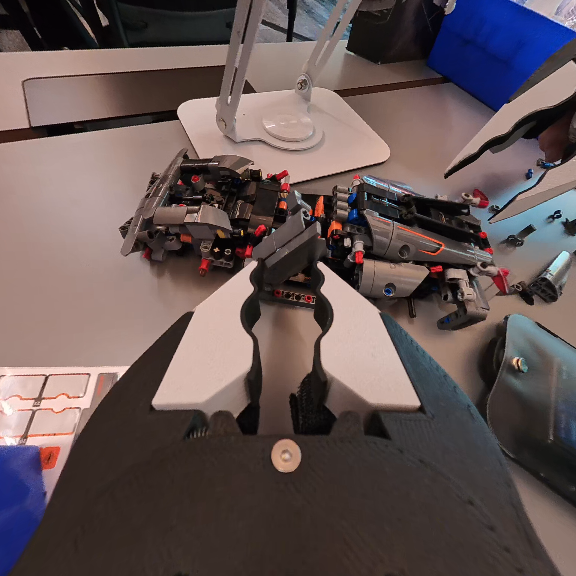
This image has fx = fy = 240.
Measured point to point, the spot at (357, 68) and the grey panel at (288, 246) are 45.2 centimeters apart.
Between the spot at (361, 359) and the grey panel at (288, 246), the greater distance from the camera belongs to the grey panel at (288, 246).
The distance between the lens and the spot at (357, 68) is 40.7 centimeters.
